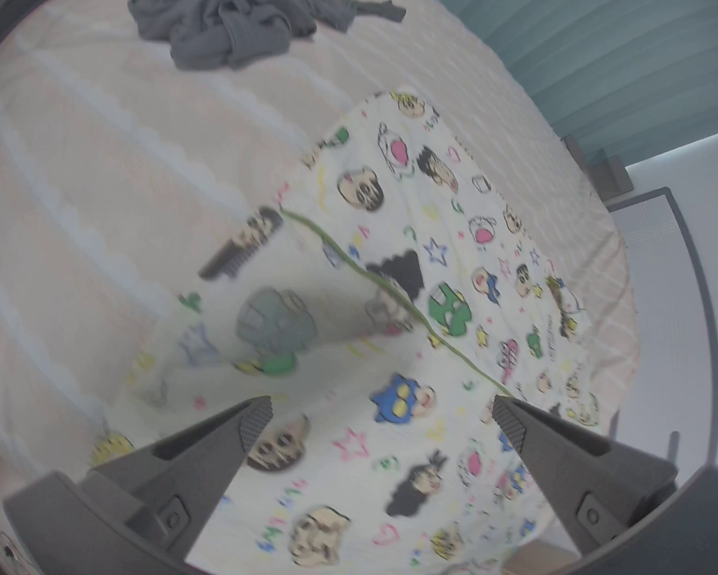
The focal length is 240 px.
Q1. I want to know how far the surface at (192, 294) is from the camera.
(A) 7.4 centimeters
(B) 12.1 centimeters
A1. (B) 12.1 centimeters

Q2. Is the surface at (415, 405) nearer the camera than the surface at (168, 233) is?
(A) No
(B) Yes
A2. (A) No

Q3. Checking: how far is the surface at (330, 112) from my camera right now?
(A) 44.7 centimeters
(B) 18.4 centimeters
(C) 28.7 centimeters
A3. (B) 18.4 centimeters

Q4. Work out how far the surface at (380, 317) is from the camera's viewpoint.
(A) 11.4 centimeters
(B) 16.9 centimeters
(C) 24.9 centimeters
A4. (B) 16.9 centimeters

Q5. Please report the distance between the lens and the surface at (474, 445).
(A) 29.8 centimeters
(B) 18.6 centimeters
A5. (B) 18.6 centimeters

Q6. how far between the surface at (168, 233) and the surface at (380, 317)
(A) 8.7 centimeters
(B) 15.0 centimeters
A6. (B) 15.0 centimeters

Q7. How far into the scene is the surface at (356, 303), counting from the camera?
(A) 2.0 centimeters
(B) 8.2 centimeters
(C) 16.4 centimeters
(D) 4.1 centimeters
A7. (C) 16.4 centimeters

